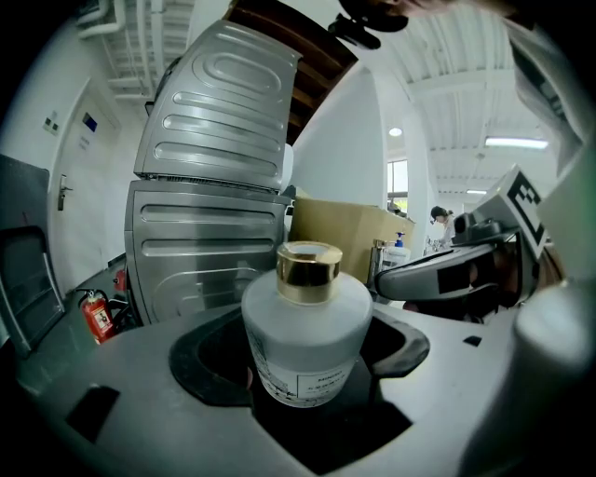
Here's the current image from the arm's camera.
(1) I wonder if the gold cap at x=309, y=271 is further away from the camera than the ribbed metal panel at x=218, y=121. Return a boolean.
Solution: False
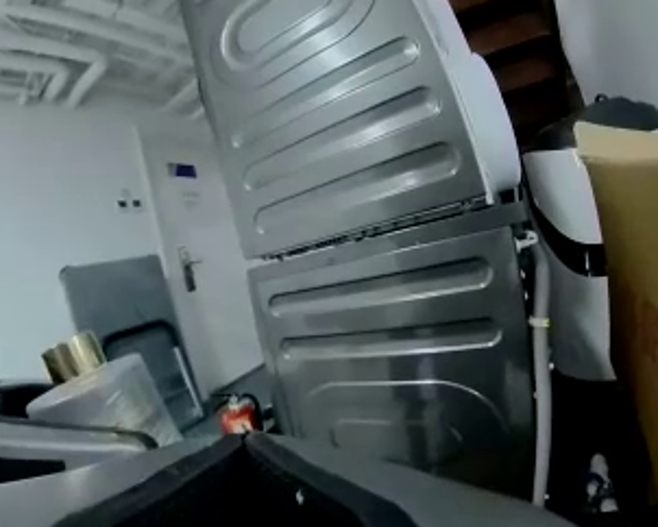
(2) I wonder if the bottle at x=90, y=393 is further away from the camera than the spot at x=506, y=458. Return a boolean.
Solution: False
